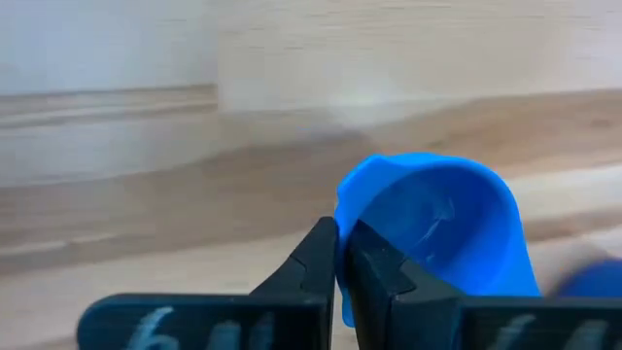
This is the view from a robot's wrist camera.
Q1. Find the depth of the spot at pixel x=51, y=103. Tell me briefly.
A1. 0.107 meters from the camera.

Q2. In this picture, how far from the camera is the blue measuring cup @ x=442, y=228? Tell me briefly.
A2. It's 0.124 meters away.

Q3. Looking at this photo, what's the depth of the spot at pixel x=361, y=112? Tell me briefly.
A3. The camera is 0.133 meters from the spot at pixel x=361, y=112.

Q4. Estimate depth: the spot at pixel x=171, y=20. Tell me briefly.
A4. Roughly 0.108 meters.

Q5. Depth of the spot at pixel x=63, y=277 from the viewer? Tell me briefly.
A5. That's 0.126 meters.

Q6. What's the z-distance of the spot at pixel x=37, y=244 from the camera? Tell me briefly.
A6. Approximately 0.120 meters.

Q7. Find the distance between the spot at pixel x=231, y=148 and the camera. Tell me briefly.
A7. It's roughly 0.125 meters from the lens.

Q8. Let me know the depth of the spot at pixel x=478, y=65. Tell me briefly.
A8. The camera is 0.138 meters from the spot at pixel x=478, y=65.

